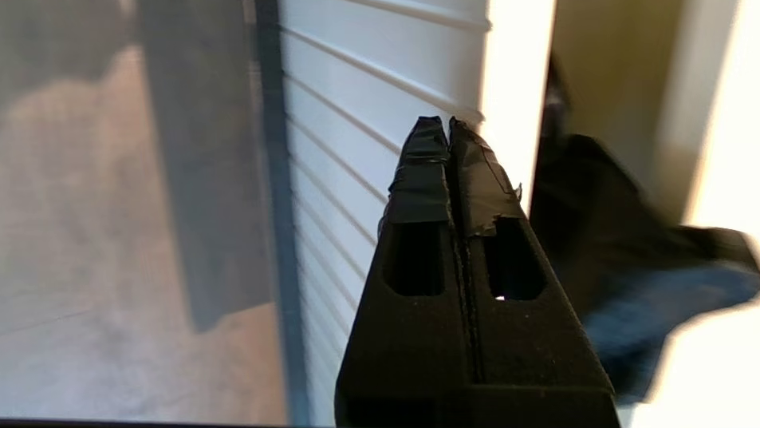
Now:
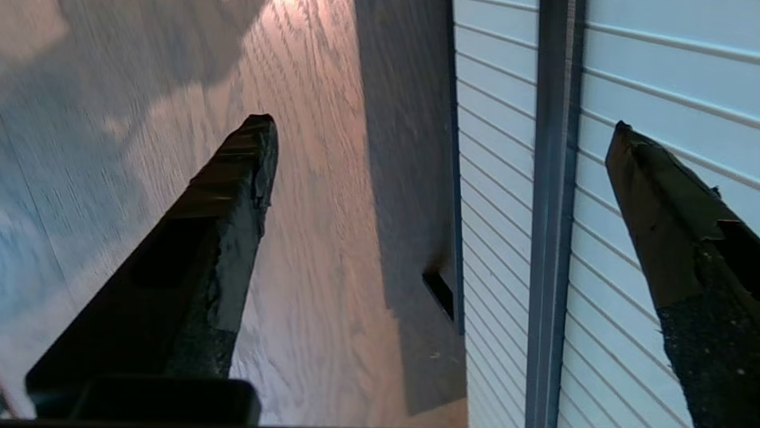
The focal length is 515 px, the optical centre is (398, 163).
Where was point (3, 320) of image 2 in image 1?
out of view
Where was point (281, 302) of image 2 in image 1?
[163, 307]
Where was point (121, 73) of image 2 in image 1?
out of view
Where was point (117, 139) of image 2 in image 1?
out of view
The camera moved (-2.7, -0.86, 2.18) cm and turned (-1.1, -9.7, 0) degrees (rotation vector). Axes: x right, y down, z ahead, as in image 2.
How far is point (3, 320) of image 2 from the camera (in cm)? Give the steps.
Same point in image 1: out of view, so can't triangulate
Estimated depth: about 46.5 cm
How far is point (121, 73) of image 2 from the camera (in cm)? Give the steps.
Same point in image 1: out of view, so can't triangulate
Estimated depth: about 42.9 cm
